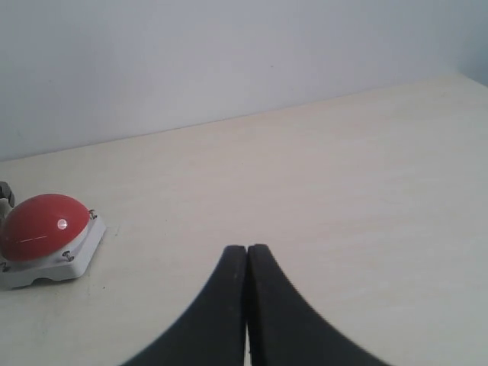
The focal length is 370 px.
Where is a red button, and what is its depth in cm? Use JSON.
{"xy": [43, 226], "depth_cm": 37.7}
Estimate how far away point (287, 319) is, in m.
0.076
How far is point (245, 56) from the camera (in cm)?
63.2
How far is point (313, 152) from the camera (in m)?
0.533
